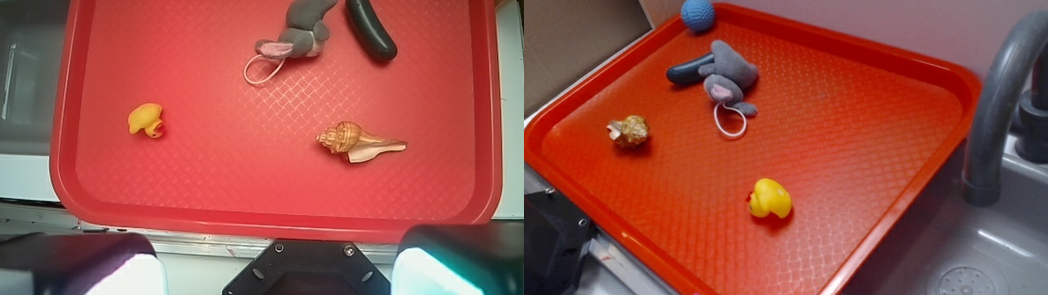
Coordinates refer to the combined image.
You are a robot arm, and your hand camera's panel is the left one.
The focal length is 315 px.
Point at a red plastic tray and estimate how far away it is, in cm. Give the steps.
Pixel: (263, 184)
Endpoints: (61, 67), (499, 89)
Size in pixels = sqrt((499 - 61)**2 + (89 - 67)**2) = 439 px
Physical size ~ 42.3 cm
Depth = focal length * physical size / size in pixels = 315 * 42.3 / 439 = 30.4 cm
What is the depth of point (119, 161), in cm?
29.9
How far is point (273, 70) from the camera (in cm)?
30.4
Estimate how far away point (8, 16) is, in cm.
31.5
